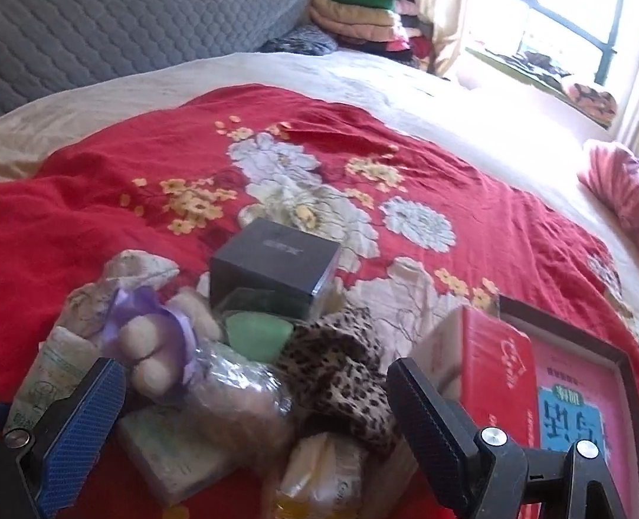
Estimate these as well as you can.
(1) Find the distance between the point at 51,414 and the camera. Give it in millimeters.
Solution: approx. 68 millimeters
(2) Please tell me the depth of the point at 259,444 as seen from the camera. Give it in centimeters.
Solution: approx. 16.4 centimeters
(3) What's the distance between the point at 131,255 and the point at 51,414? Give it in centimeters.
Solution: approx. 16.8 centimeters
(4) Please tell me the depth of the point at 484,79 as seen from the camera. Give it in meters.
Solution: approx. 2.375 meters
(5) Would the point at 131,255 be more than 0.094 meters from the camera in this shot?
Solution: yes
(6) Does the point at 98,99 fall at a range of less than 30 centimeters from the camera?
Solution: no
